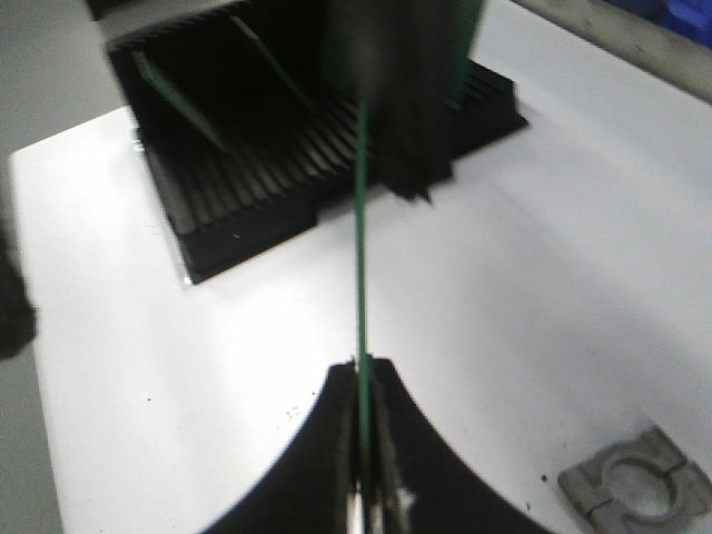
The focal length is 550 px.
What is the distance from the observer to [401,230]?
0.37 meters

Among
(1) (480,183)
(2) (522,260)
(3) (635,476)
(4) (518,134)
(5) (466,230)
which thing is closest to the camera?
(3) (635,476)

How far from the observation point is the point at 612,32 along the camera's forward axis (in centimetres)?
45.4

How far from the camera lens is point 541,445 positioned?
26.5cm

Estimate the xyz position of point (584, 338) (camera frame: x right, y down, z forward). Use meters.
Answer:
(0.125, 0.045, 0.297)

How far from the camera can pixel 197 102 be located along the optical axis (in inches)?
17.94

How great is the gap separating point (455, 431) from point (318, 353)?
0.289ft

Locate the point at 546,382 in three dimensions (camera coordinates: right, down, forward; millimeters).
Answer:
(100, 66, 285)

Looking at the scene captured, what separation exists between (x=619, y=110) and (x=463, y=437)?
0.28m

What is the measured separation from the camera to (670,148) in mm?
378

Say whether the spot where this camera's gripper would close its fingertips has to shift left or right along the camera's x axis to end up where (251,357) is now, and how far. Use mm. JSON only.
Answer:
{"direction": "left", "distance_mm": 62}

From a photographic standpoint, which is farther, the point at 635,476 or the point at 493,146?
the point at 493,146

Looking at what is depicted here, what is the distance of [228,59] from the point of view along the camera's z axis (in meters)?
0.45

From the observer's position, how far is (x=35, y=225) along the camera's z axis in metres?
0.43

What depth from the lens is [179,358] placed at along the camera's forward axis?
0.33 metres

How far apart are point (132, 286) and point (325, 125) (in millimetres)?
177

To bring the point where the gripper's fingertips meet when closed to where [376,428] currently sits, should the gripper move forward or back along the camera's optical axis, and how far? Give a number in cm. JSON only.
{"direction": "back", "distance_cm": 2.8}

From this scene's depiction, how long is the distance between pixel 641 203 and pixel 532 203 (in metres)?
0.07

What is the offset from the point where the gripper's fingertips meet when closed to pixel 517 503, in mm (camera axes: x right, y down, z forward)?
(72, 81, 134)

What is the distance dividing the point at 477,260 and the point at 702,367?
0.13m

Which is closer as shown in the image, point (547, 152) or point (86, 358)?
point (86, 358)

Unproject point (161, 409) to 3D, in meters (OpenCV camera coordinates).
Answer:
(-0.107, 0.087, 0.309)

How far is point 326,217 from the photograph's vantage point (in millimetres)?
388

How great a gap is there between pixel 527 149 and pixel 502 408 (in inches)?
7.98

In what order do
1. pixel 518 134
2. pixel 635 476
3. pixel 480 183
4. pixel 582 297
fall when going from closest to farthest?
pixel 635 476
pixel 582 297
pixel 480 183
pixel 518 134

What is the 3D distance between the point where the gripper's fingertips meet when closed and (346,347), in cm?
20.1

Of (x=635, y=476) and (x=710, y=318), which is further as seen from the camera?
(x=710, y=318)
